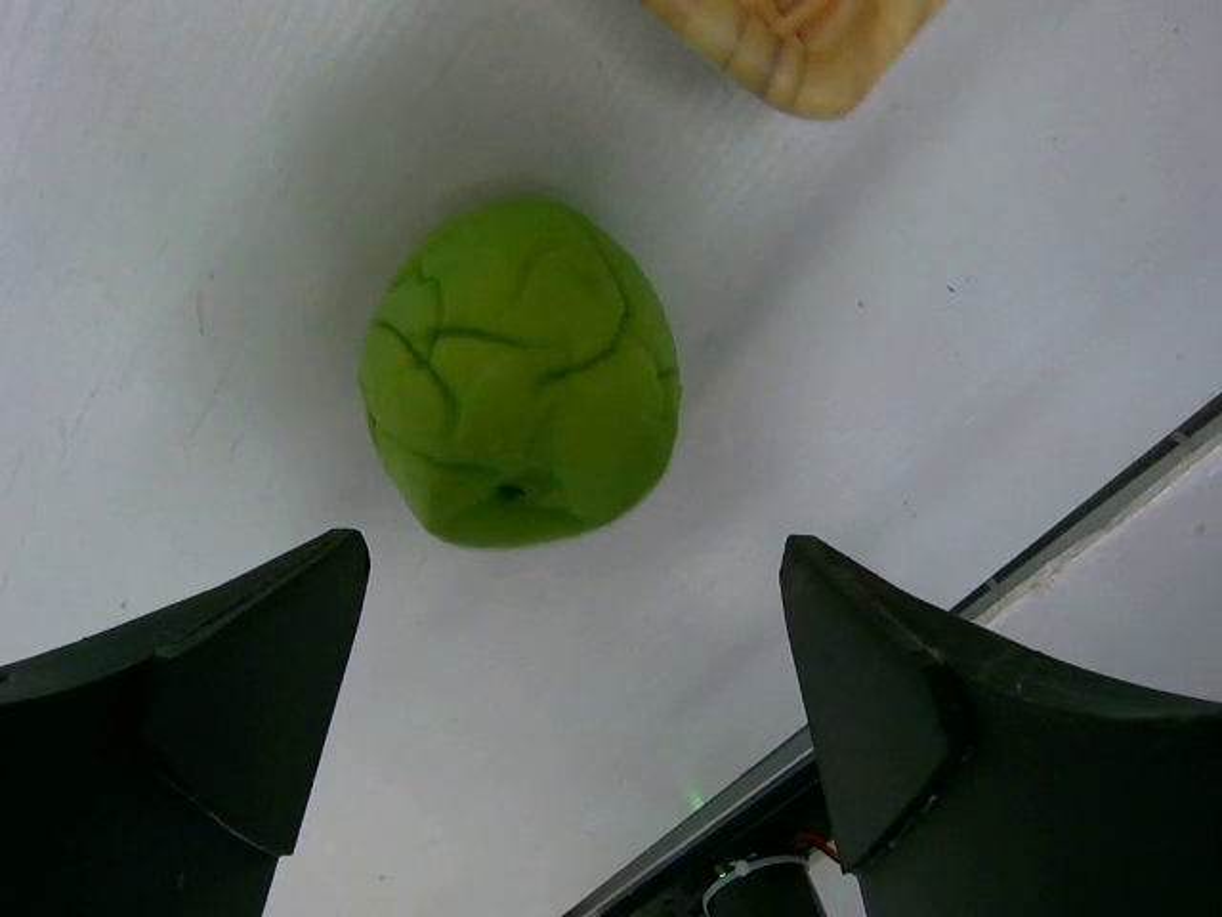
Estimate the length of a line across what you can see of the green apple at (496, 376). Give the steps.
Physical span ≈ 6.0 cm
Edges: (366, 405), (672, 339)
Span in pixels = √((672 - 366)² + (405 - 339)²) = 313 px
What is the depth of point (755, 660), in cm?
31.2
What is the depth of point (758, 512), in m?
0.252
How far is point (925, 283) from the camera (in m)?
0.208
